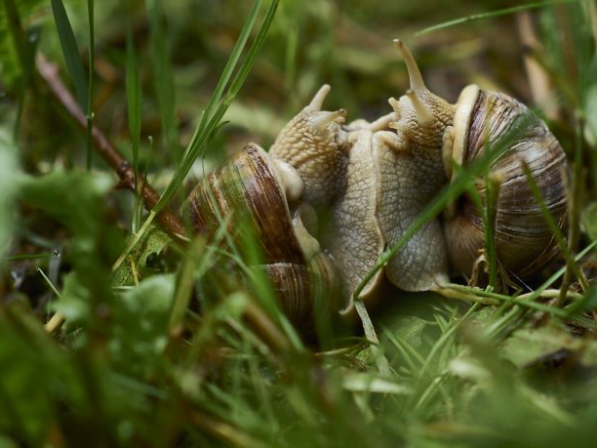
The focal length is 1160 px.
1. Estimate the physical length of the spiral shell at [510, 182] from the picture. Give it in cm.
4.0
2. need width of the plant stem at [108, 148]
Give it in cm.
0.4
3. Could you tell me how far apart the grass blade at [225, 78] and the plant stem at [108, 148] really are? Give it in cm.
4.6
